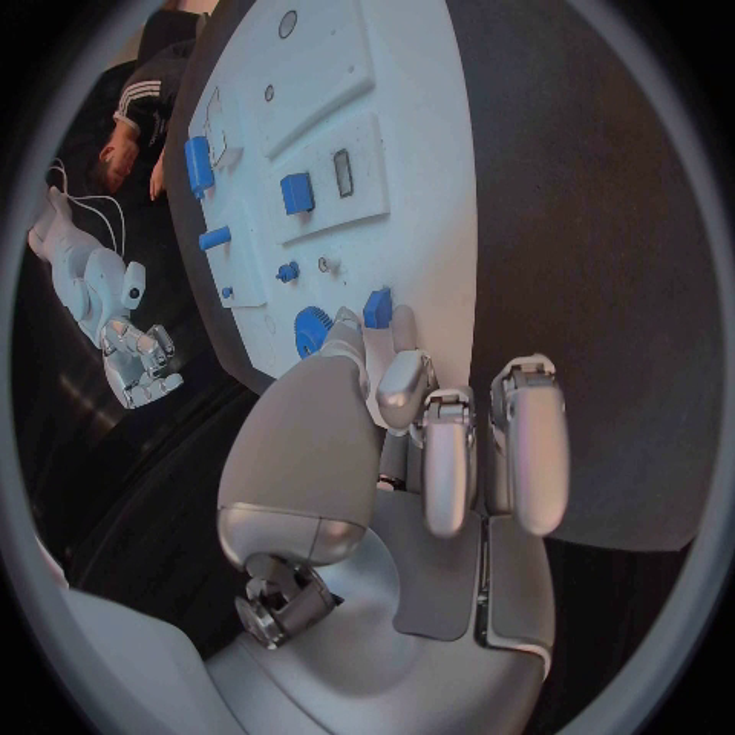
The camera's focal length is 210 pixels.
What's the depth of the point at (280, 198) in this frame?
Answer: approx. 14.8 centimetres
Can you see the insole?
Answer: no
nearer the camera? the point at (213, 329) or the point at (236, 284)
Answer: the point at (236, 284)
